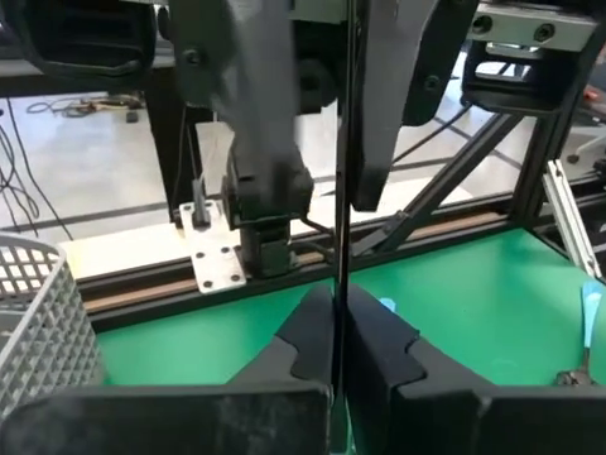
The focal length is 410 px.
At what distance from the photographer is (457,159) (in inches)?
18.54

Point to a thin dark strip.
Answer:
[341,190]

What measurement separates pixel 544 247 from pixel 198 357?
451mm

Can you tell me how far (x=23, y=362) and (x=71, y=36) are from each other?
0.199m

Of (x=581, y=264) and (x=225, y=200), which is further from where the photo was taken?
(x=581, y=264)

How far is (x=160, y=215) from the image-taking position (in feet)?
6.738

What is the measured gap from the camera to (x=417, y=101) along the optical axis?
0.136 meters

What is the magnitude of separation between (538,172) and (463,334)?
0.251m

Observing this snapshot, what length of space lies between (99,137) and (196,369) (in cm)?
291.3

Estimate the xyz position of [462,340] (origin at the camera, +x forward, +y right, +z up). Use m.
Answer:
(0.403, 0.158, -0.112)

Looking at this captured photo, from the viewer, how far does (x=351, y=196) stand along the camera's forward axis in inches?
3.88

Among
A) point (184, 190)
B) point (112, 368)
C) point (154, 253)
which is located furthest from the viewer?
point (184, 190)

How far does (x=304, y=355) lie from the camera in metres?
0.066

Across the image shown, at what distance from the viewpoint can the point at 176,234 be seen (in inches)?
21.27

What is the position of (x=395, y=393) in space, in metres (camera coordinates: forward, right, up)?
(0.063, 0.014, -0.026)

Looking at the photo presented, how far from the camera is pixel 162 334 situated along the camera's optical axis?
0.405 m

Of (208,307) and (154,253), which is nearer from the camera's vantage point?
(208,307)

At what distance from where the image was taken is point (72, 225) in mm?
1975
